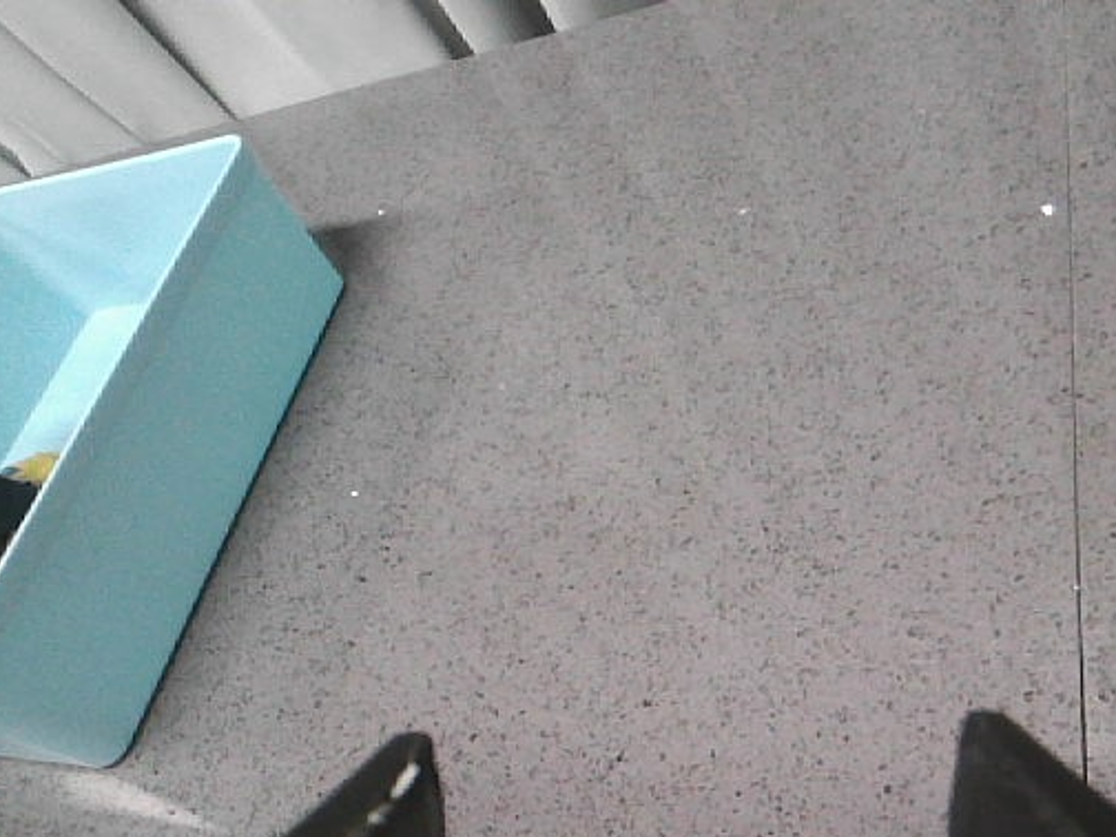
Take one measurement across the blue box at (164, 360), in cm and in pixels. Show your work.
Actual size ≈ 27.7 cm
Edges: (164, 151), (164, 665)
Size in the image = 665 - 151 = 514 px
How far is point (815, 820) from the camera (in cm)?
37.0
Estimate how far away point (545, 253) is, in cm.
58.9
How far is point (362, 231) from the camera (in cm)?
66.7
